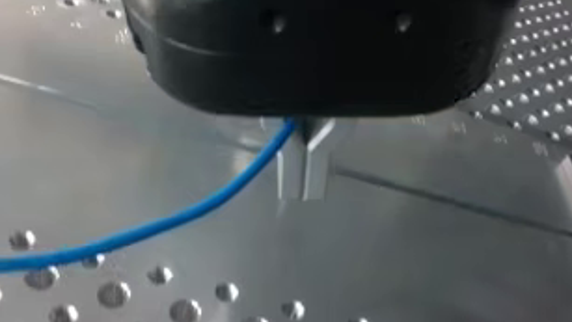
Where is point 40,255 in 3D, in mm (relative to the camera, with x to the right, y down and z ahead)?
(-69, 27, 157)

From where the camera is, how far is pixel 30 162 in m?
0.182

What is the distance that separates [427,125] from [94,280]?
0.167 meters

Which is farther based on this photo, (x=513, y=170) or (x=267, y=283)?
(x=513, y=170)

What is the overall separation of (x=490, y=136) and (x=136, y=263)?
179 mm

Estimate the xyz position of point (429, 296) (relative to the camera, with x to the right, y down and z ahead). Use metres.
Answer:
(0.046, 0.044, 0.185)

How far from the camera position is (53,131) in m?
0.195

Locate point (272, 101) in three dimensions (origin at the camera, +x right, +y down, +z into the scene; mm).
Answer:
(-2, -9, 88)

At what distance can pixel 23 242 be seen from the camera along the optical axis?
15.9 cm

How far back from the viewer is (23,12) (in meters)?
0.246

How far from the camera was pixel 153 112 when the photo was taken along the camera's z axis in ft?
0.714

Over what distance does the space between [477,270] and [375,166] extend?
0.055 metres

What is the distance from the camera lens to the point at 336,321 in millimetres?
168

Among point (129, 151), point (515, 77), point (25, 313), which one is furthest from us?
point (515, 77)

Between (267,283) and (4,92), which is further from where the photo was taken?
(4,92)

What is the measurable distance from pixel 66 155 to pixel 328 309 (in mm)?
100

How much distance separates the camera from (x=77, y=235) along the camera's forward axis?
0.165 meters

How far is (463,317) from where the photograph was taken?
0.182 m

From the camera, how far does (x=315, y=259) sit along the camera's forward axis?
0.602ft

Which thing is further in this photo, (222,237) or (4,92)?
(4,92)

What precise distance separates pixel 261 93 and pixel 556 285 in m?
0.163

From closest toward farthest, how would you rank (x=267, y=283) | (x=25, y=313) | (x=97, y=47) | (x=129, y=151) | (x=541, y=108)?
(x=25, y=313), (x=267, y=283), (x=129, y=151), (x=97, y=47), (x=541, y=108)

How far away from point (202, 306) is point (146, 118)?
85mm
